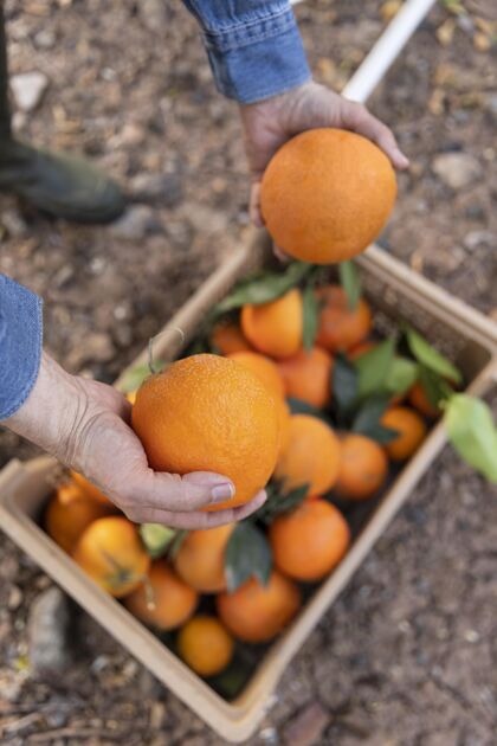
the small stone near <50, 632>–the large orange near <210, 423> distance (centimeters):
40.2
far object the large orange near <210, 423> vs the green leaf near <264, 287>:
green leaf
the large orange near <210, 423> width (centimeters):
10.4
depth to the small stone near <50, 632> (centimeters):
102.8
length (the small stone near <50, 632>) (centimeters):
8.2
